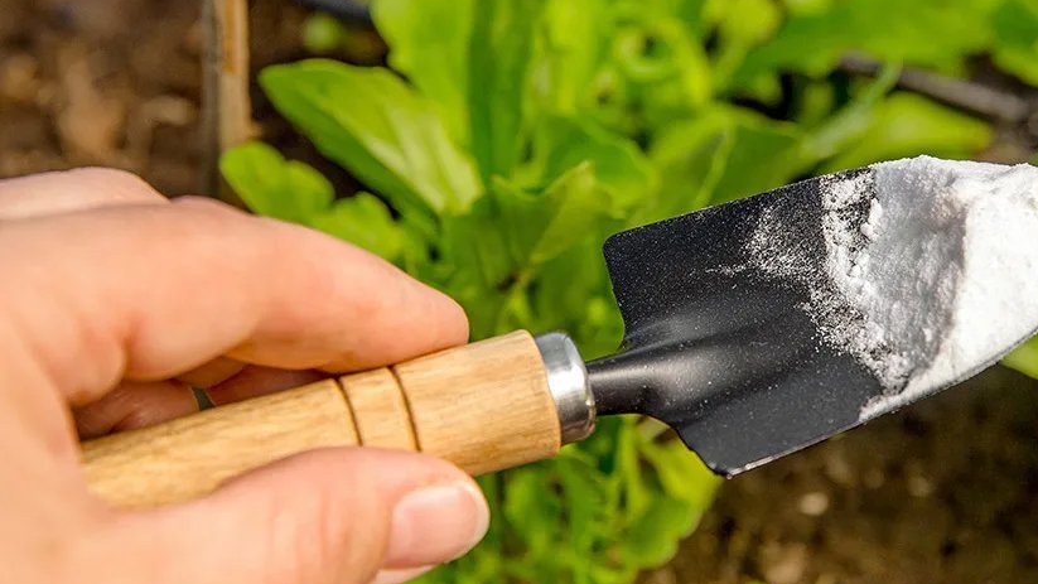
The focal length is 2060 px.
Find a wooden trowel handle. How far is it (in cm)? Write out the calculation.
Pixel: (365, 413)
Edges: (83, 468), (583, 381)
Size in the image = sqrt((583 - 83)^2 + (468 - 381)^2) = 508 px
Physical size: about 9.0 cm
Distance from the camera = focal length * physical size / size in the image = 2060 * 9.0 / 508 = 36.5 cm
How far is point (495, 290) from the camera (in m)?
0.46
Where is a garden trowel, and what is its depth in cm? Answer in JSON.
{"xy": [704, 332], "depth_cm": 39.6}
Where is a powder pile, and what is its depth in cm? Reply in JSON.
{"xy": [941, 265], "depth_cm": 38.4}
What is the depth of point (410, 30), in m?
0.50
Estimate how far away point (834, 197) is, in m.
0.41
